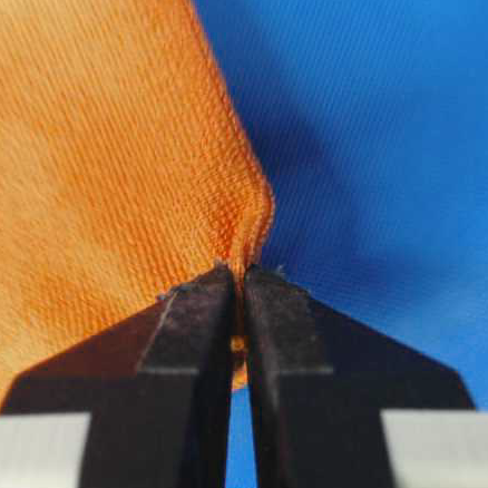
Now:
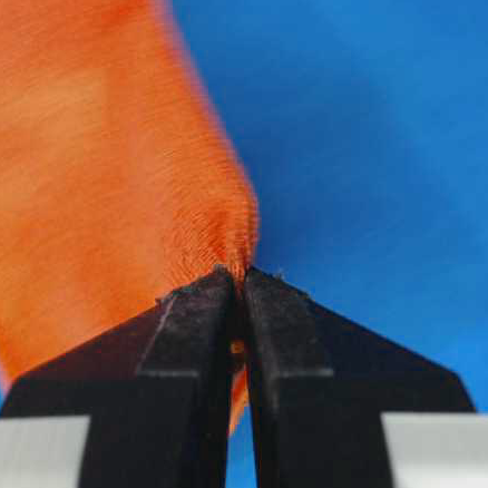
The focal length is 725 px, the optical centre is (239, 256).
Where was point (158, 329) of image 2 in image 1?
on the gripper
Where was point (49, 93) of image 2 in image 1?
out of view
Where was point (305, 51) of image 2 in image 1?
out of view
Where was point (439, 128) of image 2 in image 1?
out of view
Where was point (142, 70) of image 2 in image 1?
out of view
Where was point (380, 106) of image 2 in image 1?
out of view
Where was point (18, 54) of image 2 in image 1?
out of view
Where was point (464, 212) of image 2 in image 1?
out of view
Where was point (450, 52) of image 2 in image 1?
out of view
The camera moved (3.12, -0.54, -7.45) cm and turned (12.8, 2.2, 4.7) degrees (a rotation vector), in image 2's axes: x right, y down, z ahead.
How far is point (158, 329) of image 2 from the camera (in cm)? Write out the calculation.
In image 1: it moves with the camera, so can't triangulate
Depth by eye: about 10.5 cm
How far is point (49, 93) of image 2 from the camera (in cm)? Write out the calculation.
In image 1: out of view, so can't triangulate
Depth by eye: about 25.3 cm
